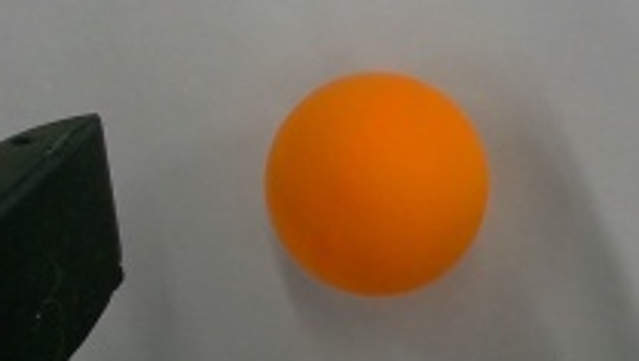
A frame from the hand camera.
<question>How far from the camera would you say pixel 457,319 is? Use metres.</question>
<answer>0.136</answer>
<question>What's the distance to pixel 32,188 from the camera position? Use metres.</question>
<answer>0.076</answer>
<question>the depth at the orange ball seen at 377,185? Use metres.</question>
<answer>0.105</answer>
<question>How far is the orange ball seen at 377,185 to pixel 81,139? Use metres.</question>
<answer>0.044</answer>
